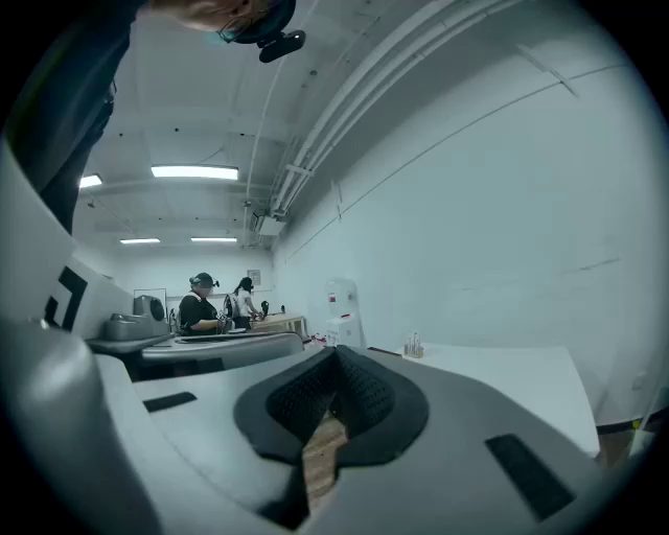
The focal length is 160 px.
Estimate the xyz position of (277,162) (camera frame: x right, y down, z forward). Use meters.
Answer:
(-1.025, -1.858, 2.400)

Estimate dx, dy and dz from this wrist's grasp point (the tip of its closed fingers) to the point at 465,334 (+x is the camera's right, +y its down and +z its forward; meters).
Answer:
(0.863, 0.390, 0.716)

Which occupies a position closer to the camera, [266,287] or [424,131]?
[424,131]

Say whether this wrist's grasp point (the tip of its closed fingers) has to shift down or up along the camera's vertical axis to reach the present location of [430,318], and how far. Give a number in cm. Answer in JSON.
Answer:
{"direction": "down", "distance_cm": 32.5}

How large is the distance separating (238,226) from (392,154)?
4.307m

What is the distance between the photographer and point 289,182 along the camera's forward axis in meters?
1.985

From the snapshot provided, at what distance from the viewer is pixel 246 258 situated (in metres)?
4.980

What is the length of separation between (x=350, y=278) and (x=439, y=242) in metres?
1.051

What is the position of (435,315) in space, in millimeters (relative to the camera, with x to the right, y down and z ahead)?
(726, 346, 1018)

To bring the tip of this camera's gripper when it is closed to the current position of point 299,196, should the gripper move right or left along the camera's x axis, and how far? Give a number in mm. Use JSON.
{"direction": "left", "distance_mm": 750}

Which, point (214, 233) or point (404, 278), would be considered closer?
point (404, 278)

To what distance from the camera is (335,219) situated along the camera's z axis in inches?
80.88

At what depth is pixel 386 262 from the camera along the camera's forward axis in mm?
1395

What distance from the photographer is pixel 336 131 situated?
4.153 ft

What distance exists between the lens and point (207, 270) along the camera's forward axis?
4.269 meters

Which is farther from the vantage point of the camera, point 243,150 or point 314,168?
point 243,150

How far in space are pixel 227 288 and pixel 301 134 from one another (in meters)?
4.811

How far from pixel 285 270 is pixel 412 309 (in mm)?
3461

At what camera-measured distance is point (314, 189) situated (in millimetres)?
2547

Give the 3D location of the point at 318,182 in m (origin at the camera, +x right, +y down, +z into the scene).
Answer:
(-0.285, -1.403, 2.404)

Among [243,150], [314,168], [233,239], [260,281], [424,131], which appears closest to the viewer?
[424,131]

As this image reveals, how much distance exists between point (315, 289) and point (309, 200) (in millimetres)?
1597

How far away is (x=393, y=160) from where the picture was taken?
1.226 m

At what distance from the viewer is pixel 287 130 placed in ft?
5.959

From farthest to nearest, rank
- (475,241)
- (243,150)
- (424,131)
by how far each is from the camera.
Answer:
(243,150) → (424,131) → (475,241)

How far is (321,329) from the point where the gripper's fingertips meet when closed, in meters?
2.642

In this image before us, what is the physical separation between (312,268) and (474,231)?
7.623 ft
